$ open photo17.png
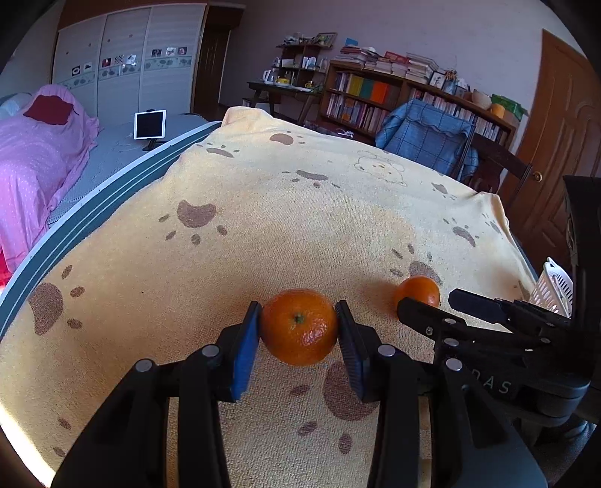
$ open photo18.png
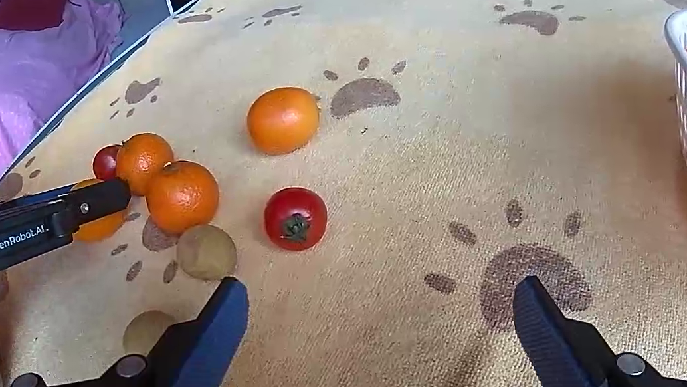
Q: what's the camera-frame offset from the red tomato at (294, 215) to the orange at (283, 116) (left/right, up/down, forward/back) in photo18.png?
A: left 0.015 m, up 0.049 m and forward 0.043 m
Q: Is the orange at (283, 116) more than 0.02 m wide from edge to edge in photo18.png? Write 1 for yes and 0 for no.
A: 1
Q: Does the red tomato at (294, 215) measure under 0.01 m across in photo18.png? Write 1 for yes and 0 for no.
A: 0
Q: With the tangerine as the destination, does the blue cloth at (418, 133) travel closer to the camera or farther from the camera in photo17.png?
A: closer
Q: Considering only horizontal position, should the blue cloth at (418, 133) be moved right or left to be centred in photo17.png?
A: left
